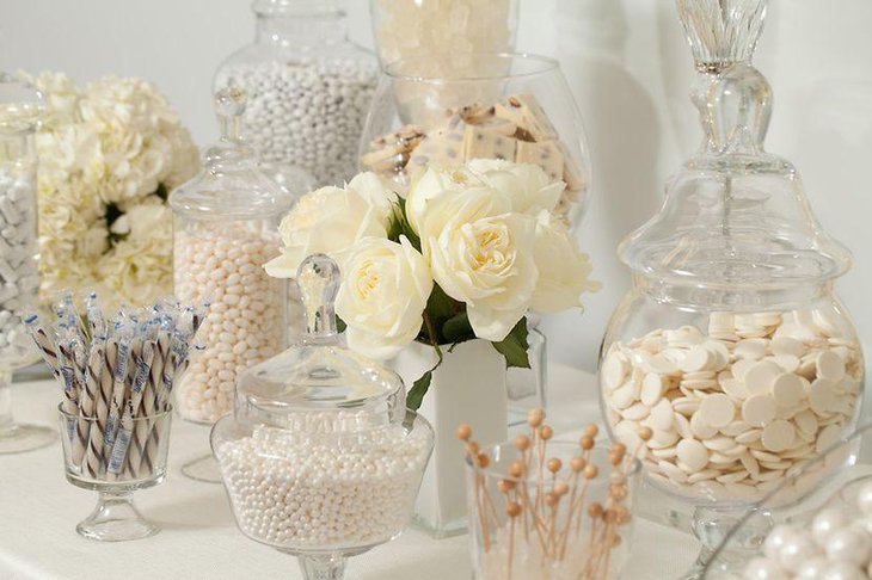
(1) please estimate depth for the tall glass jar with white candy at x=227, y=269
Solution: Around 1.76 m.
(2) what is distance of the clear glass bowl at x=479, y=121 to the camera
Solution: Close to 1.78 m.
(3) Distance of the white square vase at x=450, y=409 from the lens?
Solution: 1.59 m, roughly.
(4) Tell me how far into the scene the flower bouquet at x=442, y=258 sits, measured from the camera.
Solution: 1.51 m or so.
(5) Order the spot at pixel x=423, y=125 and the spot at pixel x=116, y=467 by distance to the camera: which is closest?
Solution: The spot at pixel x=116, y=467 sits closer.
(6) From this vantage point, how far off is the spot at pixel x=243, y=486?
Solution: It's roughly 1.44 m from the lens.
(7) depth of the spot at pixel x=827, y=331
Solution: Its depth is about 1.46 m.
